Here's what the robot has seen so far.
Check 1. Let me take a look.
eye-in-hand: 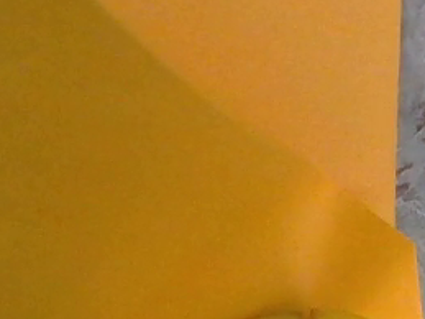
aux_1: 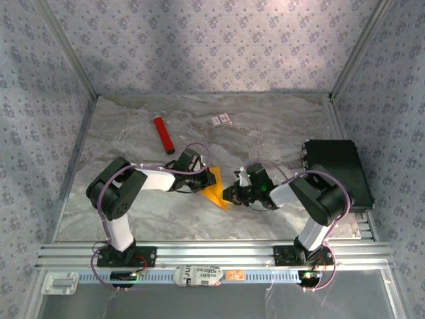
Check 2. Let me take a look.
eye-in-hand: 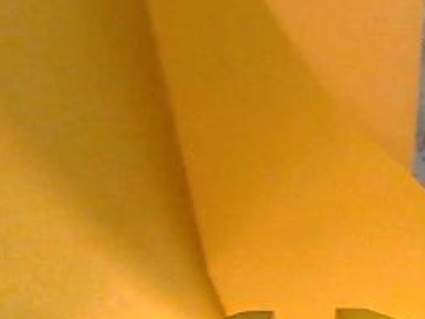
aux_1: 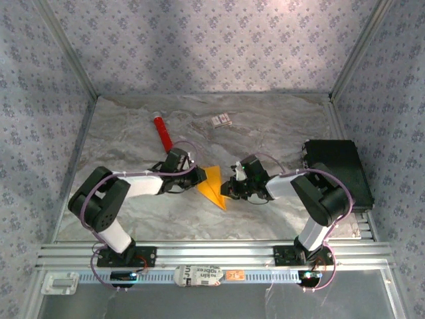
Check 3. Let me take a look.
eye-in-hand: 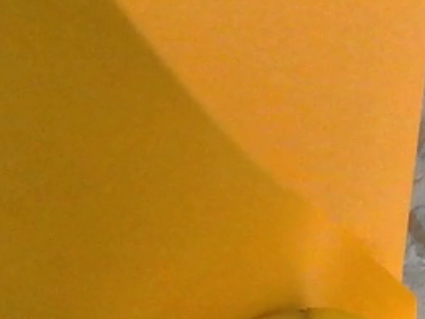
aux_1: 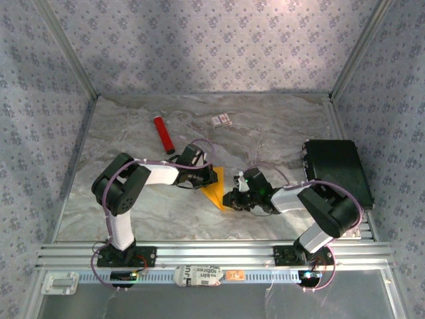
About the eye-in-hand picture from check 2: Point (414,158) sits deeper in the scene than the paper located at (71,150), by 0.055 m.
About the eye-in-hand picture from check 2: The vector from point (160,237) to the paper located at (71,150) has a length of 0.023 m.
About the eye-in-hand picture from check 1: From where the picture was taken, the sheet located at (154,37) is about 0.068 m away.
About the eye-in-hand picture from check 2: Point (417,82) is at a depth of 0.148 m.
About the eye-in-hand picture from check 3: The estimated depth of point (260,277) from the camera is 0.082 m.
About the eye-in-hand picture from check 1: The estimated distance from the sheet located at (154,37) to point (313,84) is 0.025 m.
